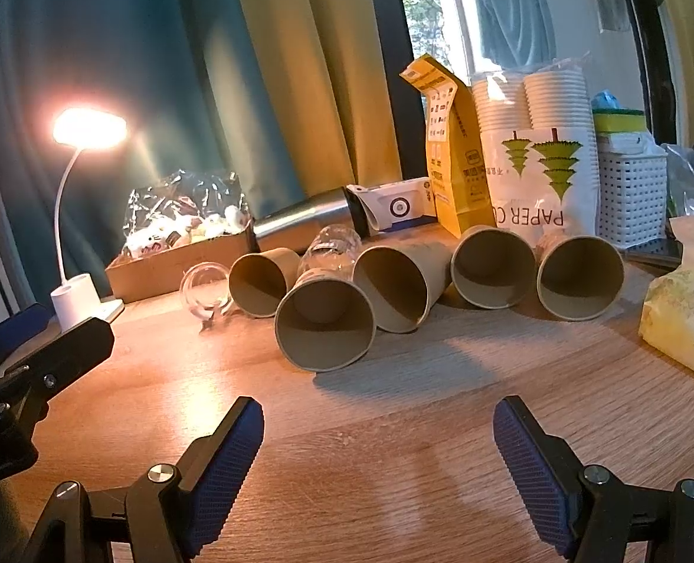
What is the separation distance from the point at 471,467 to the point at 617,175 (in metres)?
0.347

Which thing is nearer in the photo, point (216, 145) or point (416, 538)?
point (416, 538)

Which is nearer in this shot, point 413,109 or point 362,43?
point 362,43

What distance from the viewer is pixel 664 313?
0.568ft

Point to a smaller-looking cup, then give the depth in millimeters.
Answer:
(260, 282), 426 millimeters

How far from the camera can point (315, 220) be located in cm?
54.4

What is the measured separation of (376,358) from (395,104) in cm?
48.9

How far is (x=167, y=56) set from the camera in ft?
1.662

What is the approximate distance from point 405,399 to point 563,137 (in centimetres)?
30.0

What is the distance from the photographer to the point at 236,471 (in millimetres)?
90

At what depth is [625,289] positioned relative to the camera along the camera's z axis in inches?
10.60

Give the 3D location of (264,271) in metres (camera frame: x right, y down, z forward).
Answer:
(-0.096, -0.012, 0.414)

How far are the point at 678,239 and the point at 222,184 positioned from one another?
2.116 feet

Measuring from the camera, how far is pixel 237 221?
1.890ft

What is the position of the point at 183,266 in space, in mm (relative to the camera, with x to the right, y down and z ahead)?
(-257, -26, 531)

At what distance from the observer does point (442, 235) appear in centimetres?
53.2

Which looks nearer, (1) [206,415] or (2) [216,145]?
(1) [206,415]

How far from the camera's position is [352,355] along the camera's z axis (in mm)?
274
